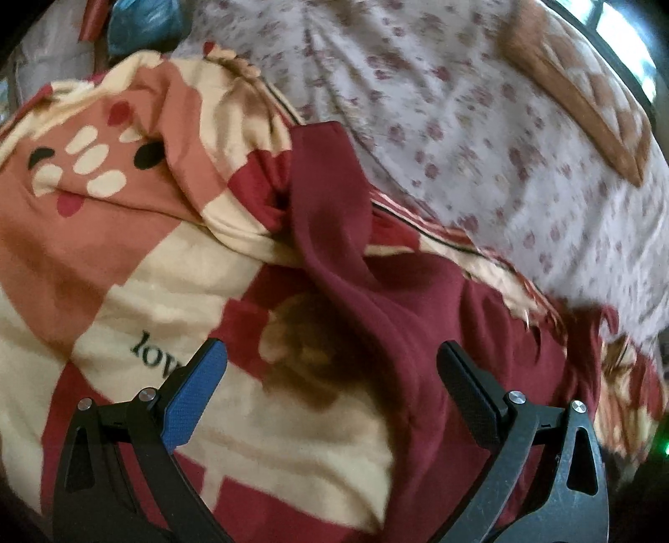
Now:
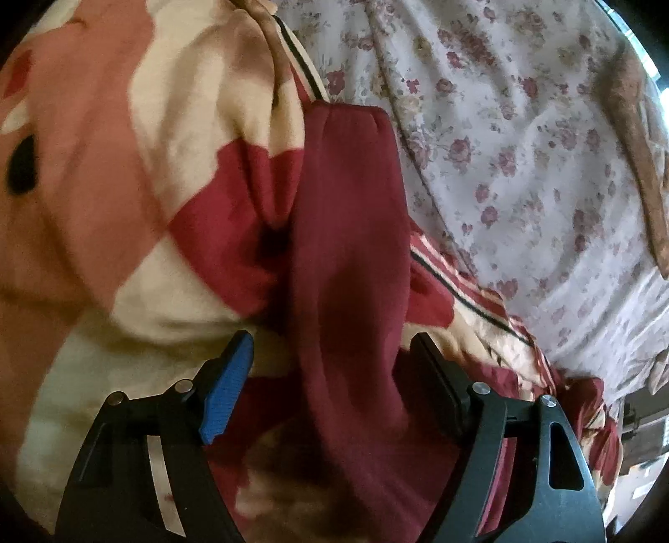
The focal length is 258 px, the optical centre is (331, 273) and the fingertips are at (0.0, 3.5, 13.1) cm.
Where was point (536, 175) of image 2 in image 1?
[463, 133]
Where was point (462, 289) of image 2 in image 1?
[428, 229]
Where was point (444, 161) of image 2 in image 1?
[386, 143]
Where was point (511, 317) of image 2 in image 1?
[483, 248]
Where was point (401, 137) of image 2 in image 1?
[353, 135]
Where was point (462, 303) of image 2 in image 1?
[430, 238]
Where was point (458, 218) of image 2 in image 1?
[408, 178]
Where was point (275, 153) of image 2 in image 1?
[275, 154]
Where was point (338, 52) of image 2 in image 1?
[304, 92]
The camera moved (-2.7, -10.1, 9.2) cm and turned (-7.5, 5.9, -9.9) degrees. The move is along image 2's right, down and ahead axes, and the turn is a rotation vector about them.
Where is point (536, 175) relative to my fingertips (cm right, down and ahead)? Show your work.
Match in image 1: (463, 133)
Lens distortion: too large to triangulate
Estimated depth ≈ 19.6 cm
Right of the camera ≈ 21.9 cm
Down from the camera ≈ -10.5 cm
Offset = (right, down, depth) - fingertips = (21.9, -10.5, 19.6) - (0.0, 3.5, 13.1) = (21.9, -14.0, 6.5) cm
Would the fingertips close on that exact spot? no
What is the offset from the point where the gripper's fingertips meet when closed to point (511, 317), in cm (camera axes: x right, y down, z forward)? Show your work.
Match in image 1: (483, 248)
Lens distortion: too large to triangulate
Estimated depth ≈ 26.1 cm
Right of the camera ≈ 22.4 cm
Down from the camera ≈ 5.4 cm
Offset = (right, down, depth) - fingertips = (22.4, 5.4, 26.1) - (0.0, 3.5, 13.1) = (22.4, 1.9, 13.0) cm
Would the fingertips close on that exact spot? no
